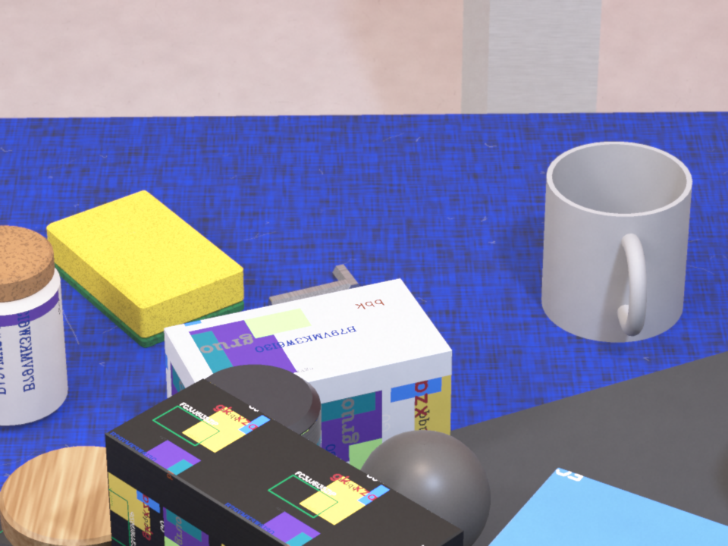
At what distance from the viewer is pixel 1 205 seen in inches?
68.96

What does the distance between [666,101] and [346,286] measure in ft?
5.799

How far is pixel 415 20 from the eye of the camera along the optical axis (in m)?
3.549

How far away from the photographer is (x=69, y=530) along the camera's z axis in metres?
1.265

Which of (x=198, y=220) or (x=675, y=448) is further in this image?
(x=198, y=220)

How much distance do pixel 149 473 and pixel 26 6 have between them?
2444 mm

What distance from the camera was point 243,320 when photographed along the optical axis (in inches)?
59.44

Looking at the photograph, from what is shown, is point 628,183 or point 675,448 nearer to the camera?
point 675,448

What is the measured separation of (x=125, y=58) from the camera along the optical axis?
3.469m

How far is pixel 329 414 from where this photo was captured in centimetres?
148.0

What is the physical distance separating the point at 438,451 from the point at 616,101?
199.7 centimetres

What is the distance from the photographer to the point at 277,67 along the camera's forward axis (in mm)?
3449

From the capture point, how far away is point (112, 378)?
5.236ft

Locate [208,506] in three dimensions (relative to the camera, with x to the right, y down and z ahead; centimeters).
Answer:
(-6.4, 9.7, 117.6)

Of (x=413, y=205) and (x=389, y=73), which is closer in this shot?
(x=413, y=205)

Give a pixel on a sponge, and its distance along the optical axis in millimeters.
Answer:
(145, 267), 1637 millimeters

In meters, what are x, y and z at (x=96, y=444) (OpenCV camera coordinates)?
(-0.145, 0.093, 1.544)

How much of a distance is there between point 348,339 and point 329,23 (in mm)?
2079
